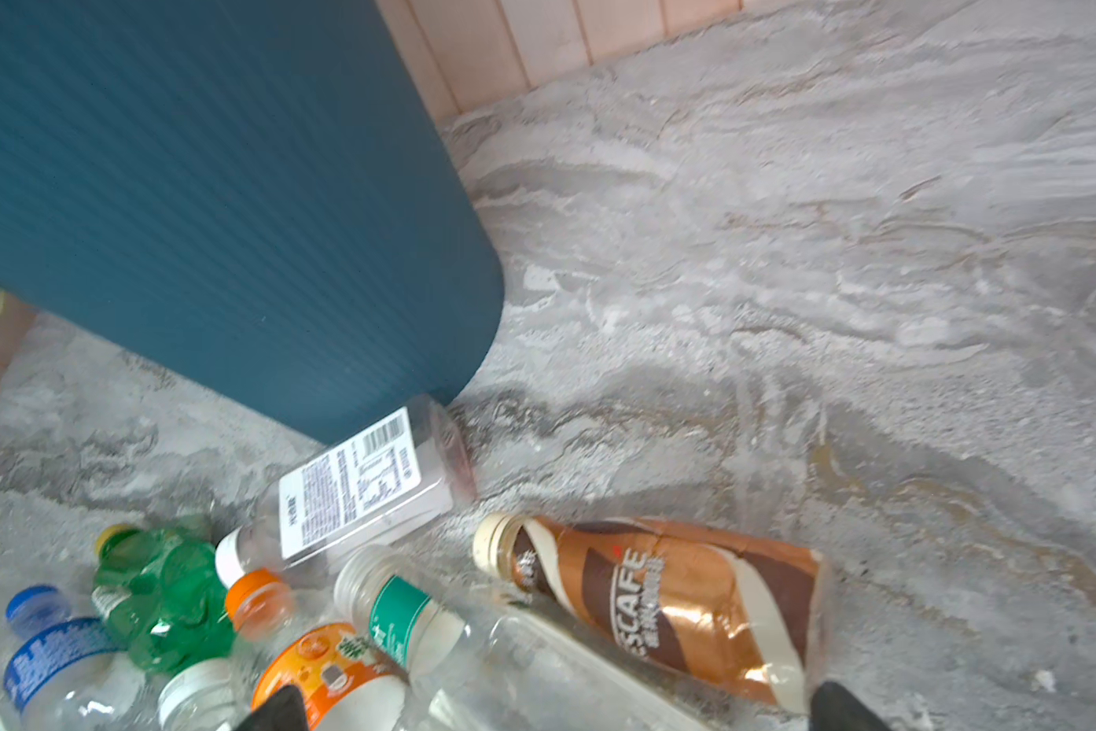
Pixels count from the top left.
Suppose the frame gets spun around a half turn. Would the lime bottle at pixel 160,593 then be to the left or right of the green lime label at pixel 401,603?
right
If a robot asked for the item further right, in the camera's view, chose wrongly, which did it take, the green lime label at pixel 401,603 or the lime bottle at pixel 160,593?
the lime bottle
